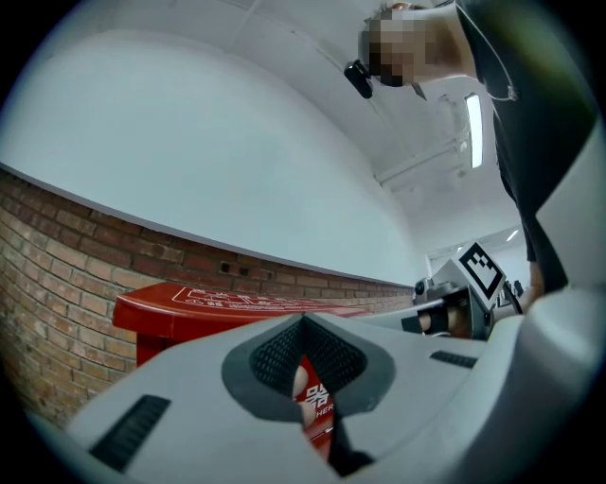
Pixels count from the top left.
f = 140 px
From this vantage point, how far off is pixel column 409, row 290?
A: 2239 mm B: 3273 mm
A

From this vantage point, how far off is pixel column 225, row 132?
A: 1717 mm B: 469 mm C: 897 mm
B

From this vantage point, how far off is pixel column 261, row 202?
A: 518 mm B: 274 mm C: 145 mm D: 77 mm
A

